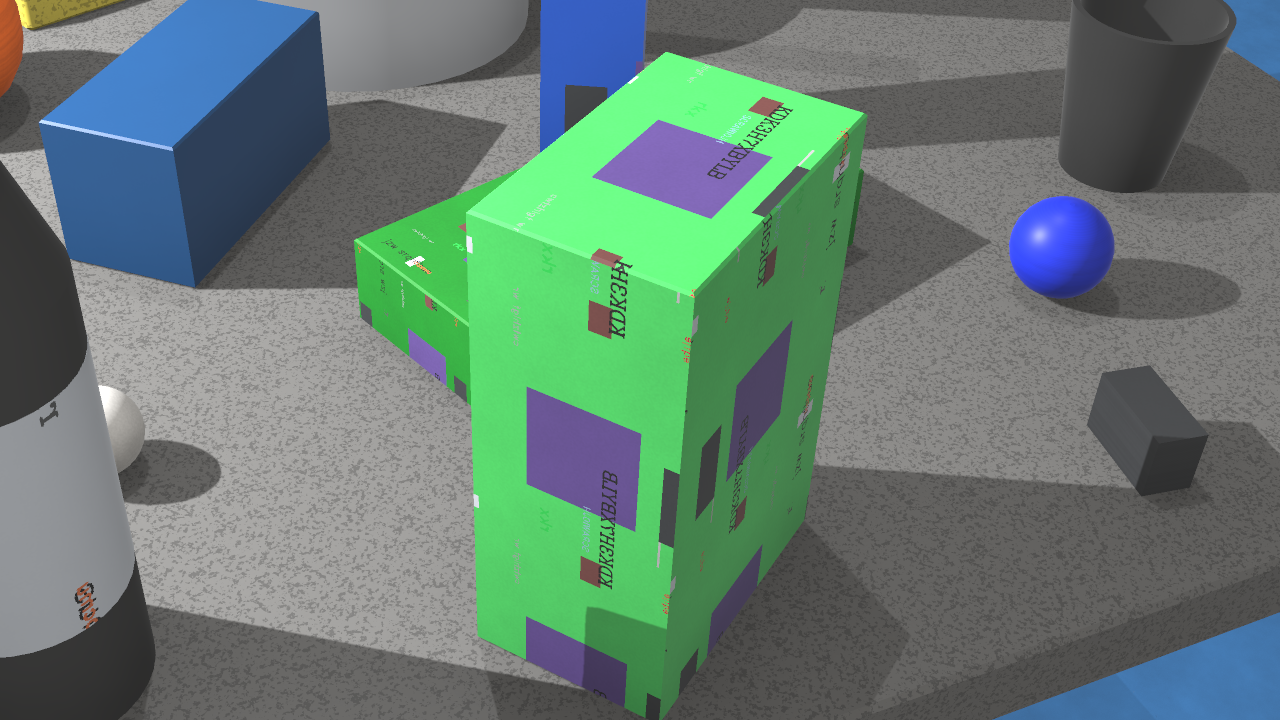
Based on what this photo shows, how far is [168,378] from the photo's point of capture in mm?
558

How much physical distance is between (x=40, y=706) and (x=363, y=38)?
37.2 centimetres

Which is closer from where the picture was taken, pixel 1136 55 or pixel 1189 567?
pixel 1189 567

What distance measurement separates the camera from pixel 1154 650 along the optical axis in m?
0.510

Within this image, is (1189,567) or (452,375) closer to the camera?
(1189,567)

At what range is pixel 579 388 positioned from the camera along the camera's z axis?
0.389 meters

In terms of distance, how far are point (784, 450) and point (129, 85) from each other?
29.9 centimetres

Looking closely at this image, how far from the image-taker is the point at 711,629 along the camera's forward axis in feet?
1.517

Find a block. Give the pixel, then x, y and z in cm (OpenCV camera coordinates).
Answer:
(1146, 430), at (16.9, 2.4, 52.5)

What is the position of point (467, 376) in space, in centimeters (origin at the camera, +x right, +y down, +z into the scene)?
(-6.0, 0.6, 54.6)

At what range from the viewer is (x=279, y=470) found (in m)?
0.524

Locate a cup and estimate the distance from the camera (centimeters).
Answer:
[1135,85], 64.5 centimeters

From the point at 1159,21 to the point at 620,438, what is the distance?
1.345ft

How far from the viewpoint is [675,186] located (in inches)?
15.28

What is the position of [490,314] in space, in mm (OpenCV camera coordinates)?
(-37, -11, 391)

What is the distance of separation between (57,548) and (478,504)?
0.110 meters

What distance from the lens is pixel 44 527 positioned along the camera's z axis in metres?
0.388

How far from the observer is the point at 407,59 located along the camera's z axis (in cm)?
71.8

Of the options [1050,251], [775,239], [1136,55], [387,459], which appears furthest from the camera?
[1136,55]
